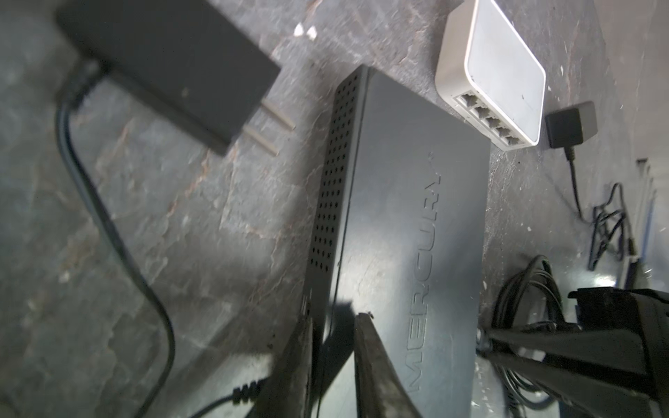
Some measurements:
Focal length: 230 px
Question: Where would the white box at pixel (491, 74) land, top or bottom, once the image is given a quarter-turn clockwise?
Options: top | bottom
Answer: bottom

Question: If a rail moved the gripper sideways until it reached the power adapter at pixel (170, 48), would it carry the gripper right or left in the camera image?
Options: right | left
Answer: left

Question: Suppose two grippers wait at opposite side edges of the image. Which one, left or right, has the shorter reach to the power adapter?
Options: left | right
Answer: left

